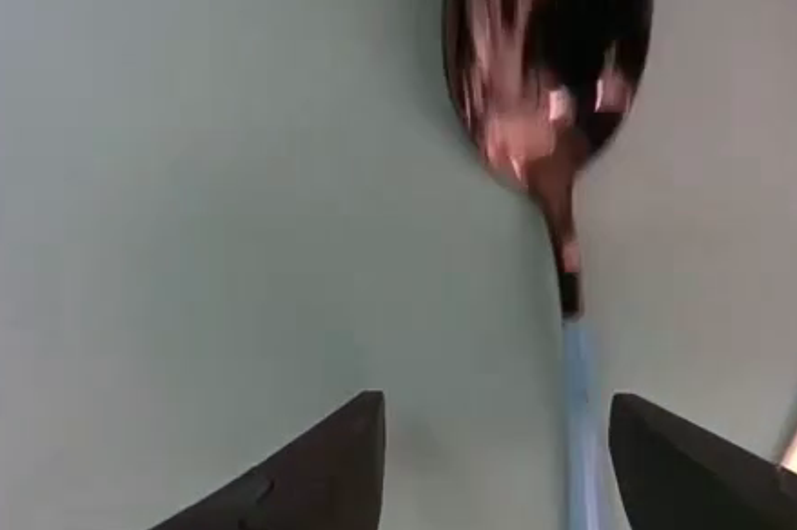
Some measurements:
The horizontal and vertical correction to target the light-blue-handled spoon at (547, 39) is 1 cm right and 6 cm up.
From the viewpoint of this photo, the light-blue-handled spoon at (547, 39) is 9 cm away.
